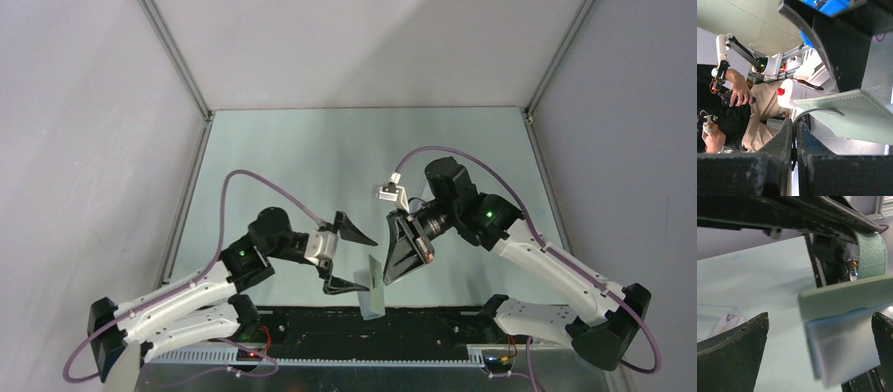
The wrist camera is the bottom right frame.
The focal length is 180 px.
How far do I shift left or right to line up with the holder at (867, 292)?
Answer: Just about 3.6cm right.
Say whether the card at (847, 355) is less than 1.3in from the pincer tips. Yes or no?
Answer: no
